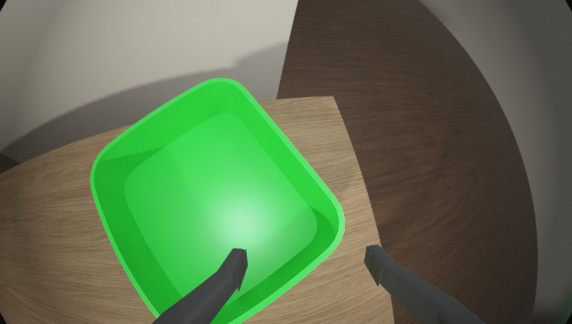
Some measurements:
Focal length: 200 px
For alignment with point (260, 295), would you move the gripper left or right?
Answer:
The answer is left.
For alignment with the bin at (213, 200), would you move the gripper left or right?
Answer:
The answer is left.
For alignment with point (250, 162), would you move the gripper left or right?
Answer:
The answer is left.
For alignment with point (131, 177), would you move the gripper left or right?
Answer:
The answer is left.
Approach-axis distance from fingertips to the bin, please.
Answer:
0.151 m ahead.
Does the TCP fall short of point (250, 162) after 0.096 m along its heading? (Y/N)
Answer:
Y
